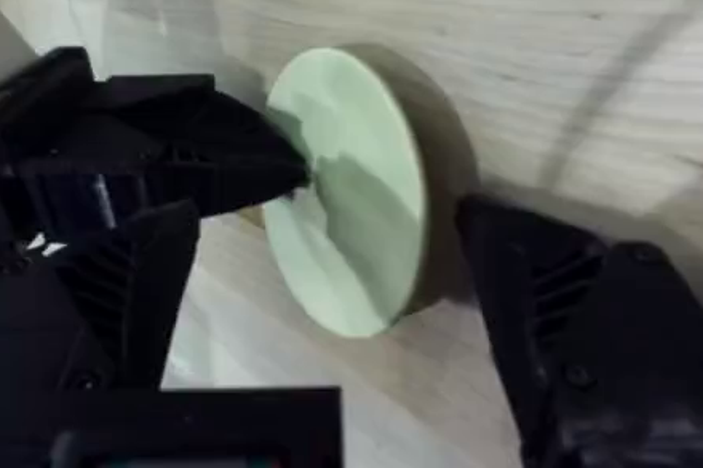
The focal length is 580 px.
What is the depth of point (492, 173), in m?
0.20
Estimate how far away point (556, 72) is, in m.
0.18
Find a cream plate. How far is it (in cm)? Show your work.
Position in the image: (345, 229)
Edges: (342, 334), (350, 55)
Size in the image = sqrt((350 - 342)**2 + (334 - 55)**2) = 279 px
True size ~ 11.1 cm
Distance from the camera = focal length * true size / size in the image = 580 * 11.1 / 279 = 23.1 cm
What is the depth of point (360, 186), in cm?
22.0
